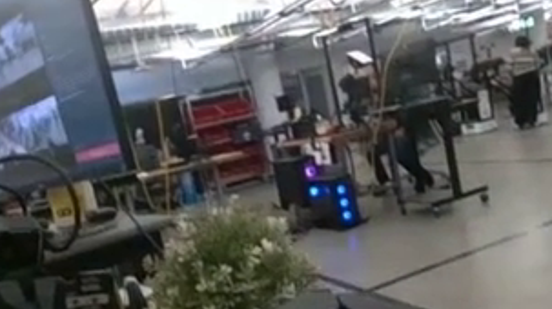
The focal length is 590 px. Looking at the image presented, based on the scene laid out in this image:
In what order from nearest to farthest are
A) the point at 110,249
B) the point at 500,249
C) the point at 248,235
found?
the point at 248,235 < the point at 110,249 < the point at 500,249

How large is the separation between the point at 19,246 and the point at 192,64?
16.862 feet

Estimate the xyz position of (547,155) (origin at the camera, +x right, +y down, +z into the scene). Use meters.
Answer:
(2.624, 0.017, 5.700)

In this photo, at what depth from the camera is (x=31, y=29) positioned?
3.729ft

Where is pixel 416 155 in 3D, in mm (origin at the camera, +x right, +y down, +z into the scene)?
(1212, 18, 5119)

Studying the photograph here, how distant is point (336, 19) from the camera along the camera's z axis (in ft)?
19.319

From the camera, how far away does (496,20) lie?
6.114 metres

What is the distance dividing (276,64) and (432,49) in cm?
145.3

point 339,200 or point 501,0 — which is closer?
point 339,200

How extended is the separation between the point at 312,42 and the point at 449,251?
2.721 meters

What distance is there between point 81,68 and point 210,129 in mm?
4530

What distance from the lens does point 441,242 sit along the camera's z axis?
4.098m

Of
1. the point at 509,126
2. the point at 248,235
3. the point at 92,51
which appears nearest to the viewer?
the point at 248,235

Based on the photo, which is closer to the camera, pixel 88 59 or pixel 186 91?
pixel 88 59

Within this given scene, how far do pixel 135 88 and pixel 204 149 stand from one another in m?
0.838

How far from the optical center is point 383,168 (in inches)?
211.44

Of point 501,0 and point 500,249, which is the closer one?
point 500,249

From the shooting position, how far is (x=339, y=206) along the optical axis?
5.210 meters

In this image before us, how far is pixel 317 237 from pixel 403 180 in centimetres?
99.8

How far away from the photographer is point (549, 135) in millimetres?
6202

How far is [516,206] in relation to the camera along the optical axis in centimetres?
454.3

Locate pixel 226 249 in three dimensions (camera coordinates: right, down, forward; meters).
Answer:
(-0.050, 0.099, 0.604)

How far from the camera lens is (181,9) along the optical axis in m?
5.602
